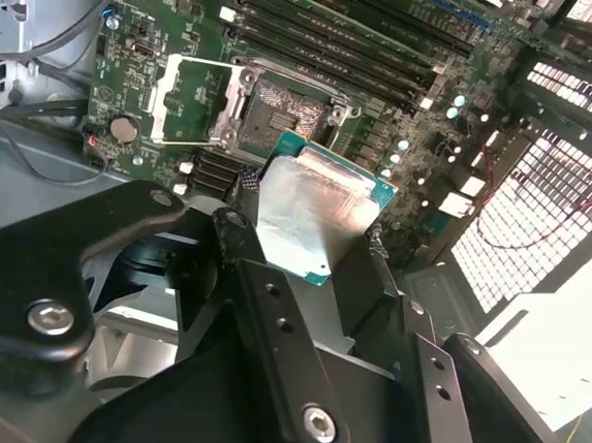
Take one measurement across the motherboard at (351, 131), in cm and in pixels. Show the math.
Physical size ≈ 30.8 cm
Opposite edges: (88, 131), (495, 131)
Apparent size = 495 - 88 = 407 px
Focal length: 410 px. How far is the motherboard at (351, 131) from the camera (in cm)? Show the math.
Depth = focal length × physical size / apparent size = 410 × 30.8 / 407 = 31.0 cm
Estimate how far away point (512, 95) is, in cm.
29.7
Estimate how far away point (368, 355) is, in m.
0.11
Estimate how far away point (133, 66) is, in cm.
29.4
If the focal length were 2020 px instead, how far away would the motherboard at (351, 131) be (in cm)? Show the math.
Depth = focal length × physical size / apparent size = 2020 × 30.8 / 407 = 152.9 cm
